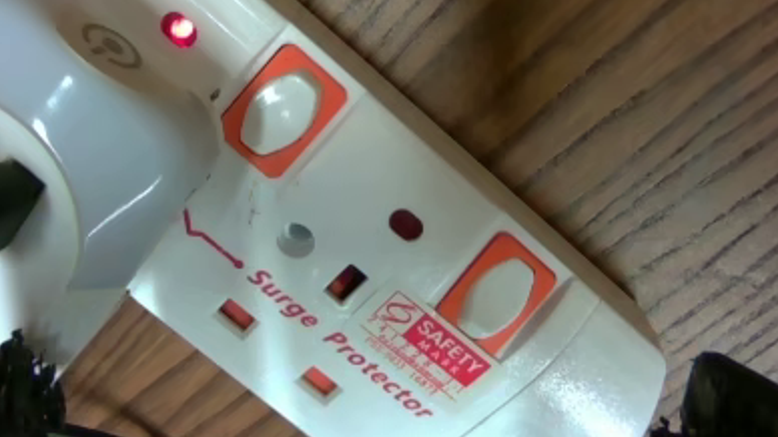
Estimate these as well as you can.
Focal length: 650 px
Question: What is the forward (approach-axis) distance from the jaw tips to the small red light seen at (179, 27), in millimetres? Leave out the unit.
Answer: 41

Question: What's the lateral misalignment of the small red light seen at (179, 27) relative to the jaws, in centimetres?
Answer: 3.4 left

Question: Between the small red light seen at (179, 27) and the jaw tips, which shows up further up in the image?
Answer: the small red light seen at (179, 27)

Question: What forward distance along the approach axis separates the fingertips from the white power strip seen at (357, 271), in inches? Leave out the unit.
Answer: 1.2

